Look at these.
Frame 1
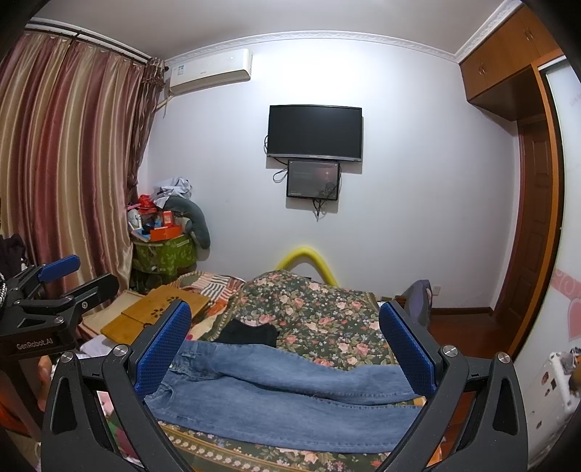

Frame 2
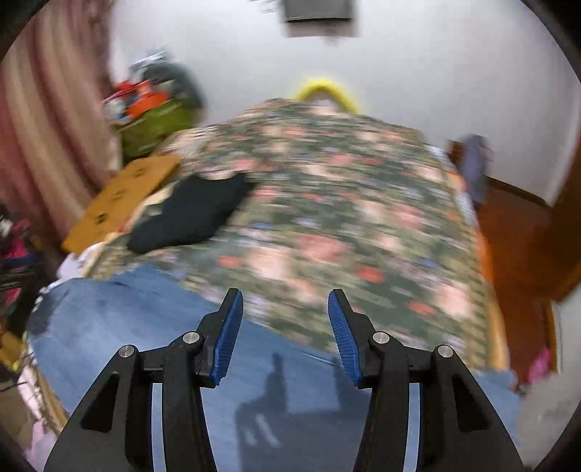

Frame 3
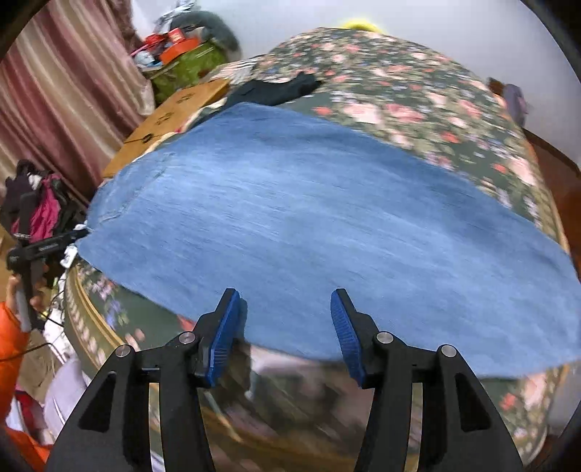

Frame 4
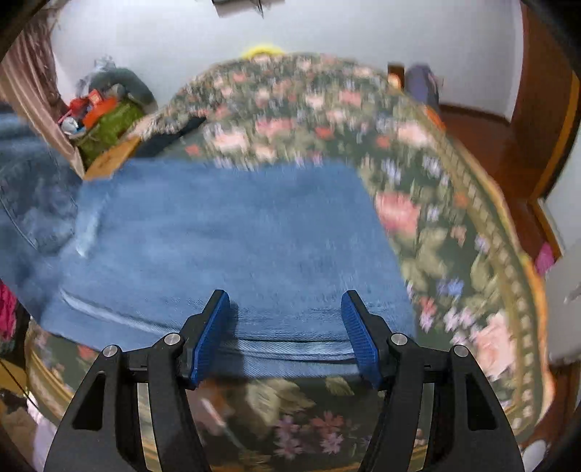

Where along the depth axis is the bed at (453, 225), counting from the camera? around 0.18 m
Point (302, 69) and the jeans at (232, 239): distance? around 0.59 m
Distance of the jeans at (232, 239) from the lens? around 0.16 m
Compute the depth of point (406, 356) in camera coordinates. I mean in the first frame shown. around 0.08 m
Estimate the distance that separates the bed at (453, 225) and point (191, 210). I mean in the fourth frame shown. around 0.25 m
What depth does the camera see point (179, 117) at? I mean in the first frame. around 1.81 m
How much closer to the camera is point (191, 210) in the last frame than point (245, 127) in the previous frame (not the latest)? 0.03 m
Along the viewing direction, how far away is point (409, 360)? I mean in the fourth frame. around 0.06 m
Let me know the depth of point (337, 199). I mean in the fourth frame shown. around 0.19 m
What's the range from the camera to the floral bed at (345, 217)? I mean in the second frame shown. around 0.37 m
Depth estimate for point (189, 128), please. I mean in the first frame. around 1.82 m
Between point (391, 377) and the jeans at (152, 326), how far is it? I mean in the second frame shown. around 0.25 m
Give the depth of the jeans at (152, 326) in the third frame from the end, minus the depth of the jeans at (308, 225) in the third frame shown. 0.07 m
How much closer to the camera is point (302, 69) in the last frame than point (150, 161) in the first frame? 1.47 m
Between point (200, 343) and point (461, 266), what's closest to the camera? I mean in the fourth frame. point (200, 343)
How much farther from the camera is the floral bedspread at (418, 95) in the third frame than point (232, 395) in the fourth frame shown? 0.19 m
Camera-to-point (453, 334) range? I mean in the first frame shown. around 1.42 m
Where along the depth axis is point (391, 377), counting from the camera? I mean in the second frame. around 0.05 m
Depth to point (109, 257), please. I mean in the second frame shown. around 0.39 m
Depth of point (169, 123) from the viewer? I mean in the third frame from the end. around 1.29 m
